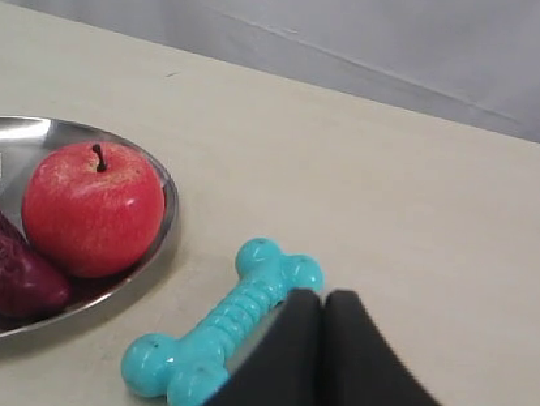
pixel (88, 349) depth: 14.4 in
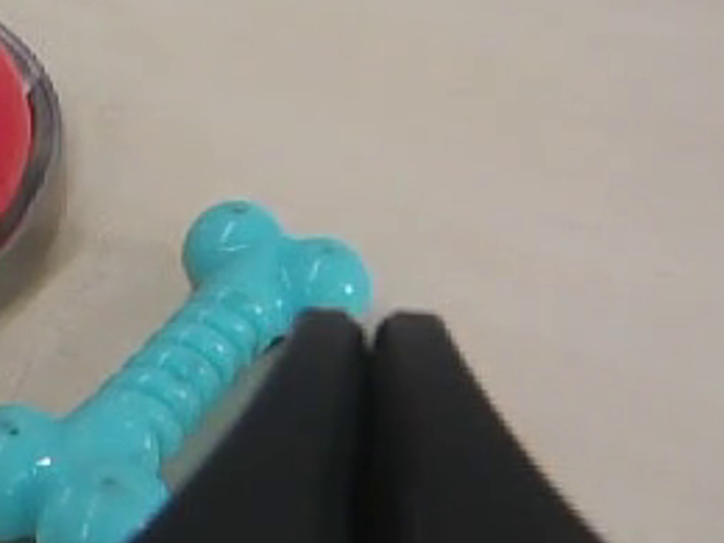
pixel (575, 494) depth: 15.1 in
